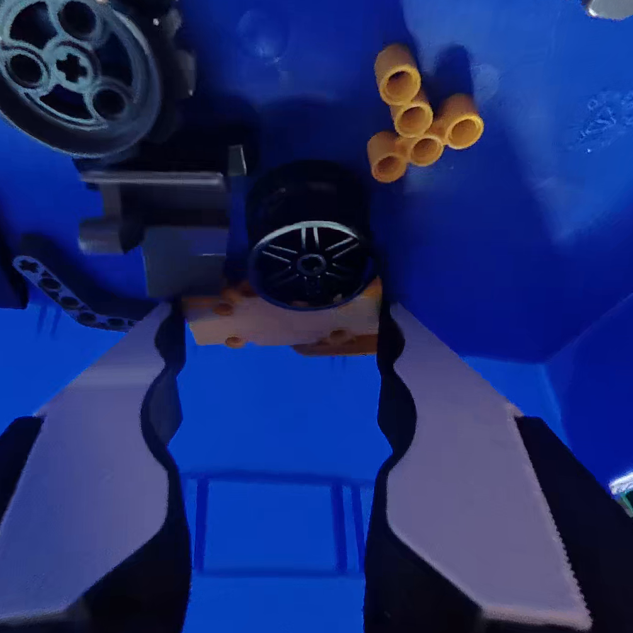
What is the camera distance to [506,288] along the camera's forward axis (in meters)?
0.16

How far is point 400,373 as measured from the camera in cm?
10.5

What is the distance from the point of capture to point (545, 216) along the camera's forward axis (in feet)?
0.46

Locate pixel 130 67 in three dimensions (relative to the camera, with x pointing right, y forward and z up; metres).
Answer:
(-0.034, 0.093, 0.044)

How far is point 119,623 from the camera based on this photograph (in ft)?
0.20

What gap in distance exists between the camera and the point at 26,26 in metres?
0.09

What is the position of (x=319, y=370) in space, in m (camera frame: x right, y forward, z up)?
(0.000, 0.172, -0.019)

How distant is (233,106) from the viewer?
4.24 inches

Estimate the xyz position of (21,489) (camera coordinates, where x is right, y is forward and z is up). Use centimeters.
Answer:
(-4.6, 7.3, -2.7)

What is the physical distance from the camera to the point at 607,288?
16.6cm

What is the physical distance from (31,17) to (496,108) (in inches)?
3.52

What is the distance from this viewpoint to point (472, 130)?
109mm

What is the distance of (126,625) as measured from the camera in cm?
6.1
